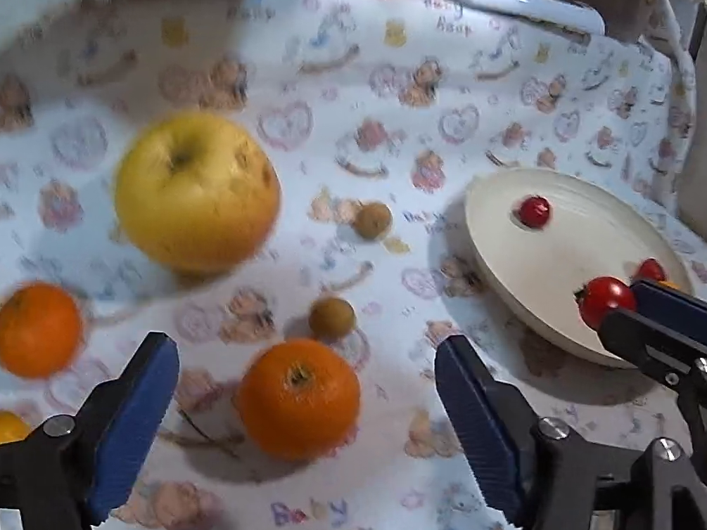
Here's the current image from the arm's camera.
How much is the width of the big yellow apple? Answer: About 8.5 cm.
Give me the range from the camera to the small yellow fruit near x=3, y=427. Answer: Roughly 13.4 cm from the viewpoint.
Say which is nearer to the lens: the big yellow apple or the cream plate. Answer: Closer: the big yellow apple
